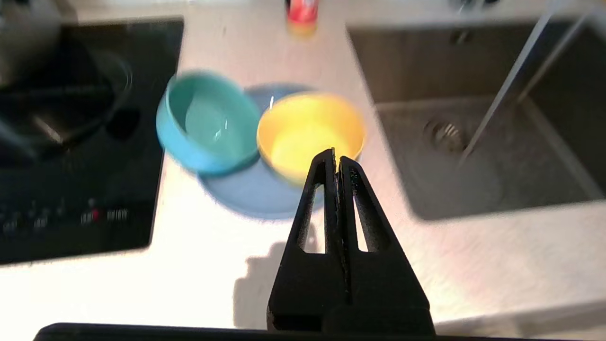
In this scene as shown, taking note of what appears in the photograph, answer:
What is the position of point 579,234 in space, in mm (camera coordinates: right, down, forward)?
(292, 64, 319)

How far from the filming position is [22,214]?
0.322m

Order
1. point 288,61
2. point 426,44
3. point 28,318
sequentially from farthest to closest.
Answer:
point 426,44
point 288,61
point 28,318

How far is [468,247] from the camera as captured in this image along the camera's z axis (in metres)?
0.315

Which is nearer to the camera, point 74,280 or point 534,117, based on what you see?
point 74,280

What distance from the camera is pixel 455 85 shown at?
0.737m

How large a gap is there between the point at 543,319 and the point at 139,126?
506 mm

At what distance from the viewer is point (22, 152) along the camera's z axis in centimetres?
36.6

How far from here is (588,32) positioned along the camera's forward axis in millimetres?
603

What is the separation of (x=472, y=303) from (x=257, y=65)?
418 mm

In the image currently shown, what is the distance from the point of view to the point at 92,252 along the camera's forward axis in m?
0.300

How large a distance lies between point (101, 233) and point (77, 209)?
4.5 centimetres

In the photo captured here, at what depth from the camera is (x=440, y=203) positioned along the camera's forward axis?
2.009 feet

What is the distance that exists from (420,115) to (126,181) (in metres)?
0.642

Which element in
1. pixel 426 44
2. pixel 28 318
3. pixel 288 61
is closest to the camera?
pixel 28 318

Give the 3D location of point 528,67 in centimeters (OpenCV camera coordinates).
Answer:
(52.6, -24.9, 70.5)

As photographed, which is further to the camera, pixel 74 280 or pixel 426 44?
pixel 426 44

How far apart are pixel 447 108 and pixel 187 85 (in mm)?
641

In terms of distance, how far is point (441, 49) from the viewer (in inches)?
25.44

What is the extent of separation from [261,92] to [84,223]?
26.1 cm

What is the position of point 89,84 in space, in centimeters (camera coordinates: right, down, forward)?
(-30.7, -13.0, 43.7)

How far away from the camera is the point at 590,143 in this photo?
0.608 m

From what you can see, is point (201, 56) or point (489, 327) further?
point (201, 56)
